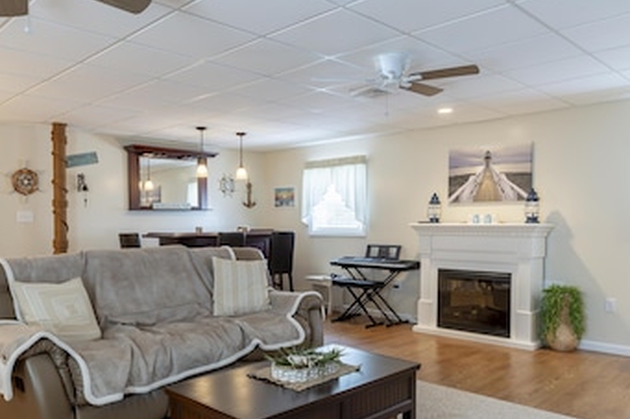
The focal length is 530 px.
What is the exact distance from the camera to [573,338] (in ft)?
16.8

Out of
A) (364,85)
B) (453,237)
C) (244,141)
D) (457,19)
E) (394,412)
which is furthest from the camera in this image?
(244,141)

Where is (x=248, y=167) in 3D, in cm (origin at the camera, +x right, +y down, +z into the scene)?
(-102, -62, 797)

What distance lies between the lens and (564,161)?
214 inches

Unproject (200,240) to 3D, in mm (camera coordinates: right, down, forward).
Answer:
(-1463, 405, 6617)

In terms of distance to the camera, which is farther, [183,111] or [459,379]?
[183,111]

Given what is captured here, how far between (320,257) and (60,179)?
11.5ft

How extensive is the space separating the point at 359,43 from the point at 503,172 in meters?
3.03

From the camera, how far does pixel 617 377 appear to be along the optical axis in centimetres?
429

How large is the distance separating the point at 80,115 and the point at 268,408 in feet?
14.2

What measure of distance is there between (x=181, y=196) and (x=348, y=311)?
8.80 ft

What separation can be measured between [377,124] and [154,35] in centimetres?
339

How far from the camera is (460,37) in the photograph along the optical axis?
130 inches

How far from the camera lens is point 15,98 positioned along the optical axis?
4.49 m

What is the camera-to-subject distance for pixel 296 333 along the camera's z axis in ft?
11.8

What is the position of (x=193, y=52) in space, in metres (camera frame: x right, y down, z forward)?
(-0.79, -1.00, 3.42)

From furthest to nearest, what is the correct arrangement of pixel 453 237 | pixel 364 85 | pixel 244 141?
1. pixel 244 141
2. pixel 453 237
3. pixel 364 85

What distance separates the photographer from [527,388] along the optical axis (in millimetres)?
3923

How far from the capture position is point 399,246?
655cm

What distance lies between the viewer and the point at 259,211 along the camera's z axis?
26.7 ft

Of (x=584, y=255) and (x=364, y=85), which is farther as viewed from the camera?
(x=584, y=255)

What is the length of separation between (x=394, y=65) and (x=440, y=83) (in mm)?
766

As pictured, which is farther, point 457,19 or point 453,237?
point 453,237
